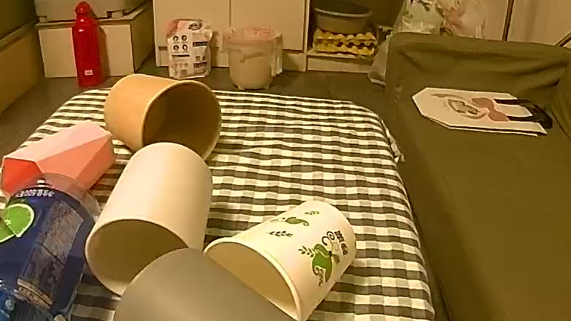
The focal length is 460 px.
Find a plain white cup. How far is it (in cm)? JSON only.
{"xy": [154, 212], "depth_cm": 26.7}
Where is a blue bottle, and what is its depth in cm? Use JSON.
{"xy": [22, 283], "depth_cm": 22.4}
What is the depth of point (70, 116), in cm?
53.2
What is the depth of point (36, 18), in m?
1.990
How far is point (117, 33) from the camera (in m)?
1.957
